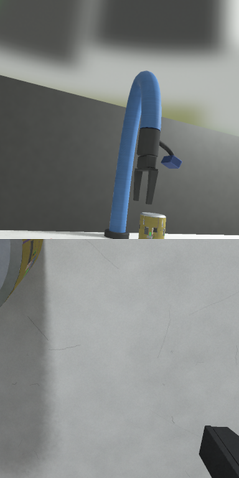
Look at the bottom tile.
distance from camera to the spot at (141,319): 26 cm
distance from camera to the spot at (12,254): 13 cm
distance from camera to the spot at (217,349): 28 cm
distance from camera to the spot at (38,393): 27 cm
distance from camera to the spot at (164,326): 27 cm
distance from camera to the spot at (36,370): 27 cm
